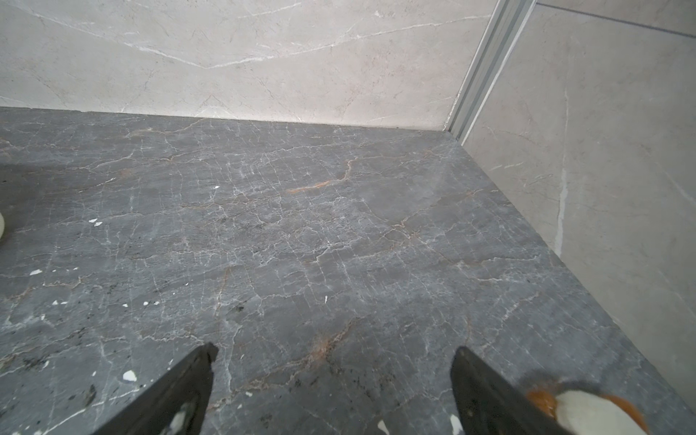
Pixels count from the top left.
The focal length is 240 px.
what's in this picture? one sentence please a dark grey marbled surface with small white bits scattered on it, light stone-look walls behind and to the right, two dark gripper fingers at the bottom, and a partly visible white and orange-brown object in the bottom right corner.
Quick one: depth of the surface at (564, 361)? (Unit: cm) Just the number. 19.5
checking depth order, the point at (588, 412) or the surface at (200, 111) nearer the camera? point at (588, 412)
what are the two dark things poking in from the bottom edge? the gripper's fingers
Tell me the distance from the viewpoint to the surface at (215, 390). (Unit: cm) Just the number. 15.4
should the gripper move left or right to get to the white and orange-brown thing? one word right
